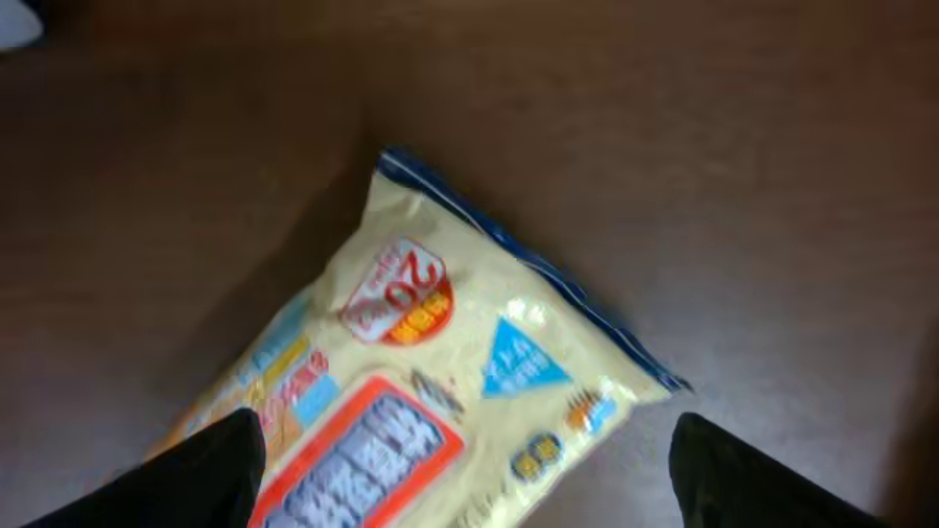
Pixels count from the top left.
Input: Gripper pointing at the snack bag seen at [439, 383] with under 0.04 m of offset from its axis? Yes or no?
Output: Yes
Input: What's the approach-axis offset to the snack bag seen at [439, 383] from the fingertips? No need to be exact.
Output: The approach-axis offset between the TCP and the snack bag seen at [439, 383] is 5 cm.
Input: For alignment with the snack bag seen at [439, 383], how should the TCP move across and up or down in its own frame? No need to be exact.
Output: Aligning the claw with the snack bag seen at [439, 383] in gripper coordinates takes 1 cm left and 3 cm down.
